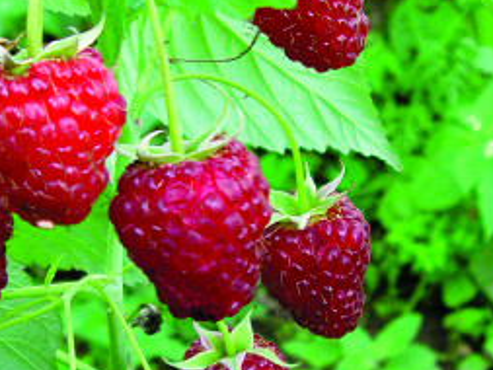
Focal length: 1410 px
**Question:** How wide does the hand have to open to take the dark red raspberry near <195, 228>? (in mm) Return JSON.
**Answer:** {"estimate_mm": 19}

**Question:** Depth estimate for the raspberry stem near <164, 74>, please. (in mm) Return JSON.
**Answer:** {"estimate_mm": 170}

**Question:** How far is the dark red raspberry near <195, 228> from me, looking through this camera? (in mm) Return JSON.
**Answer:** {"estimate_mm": 168}

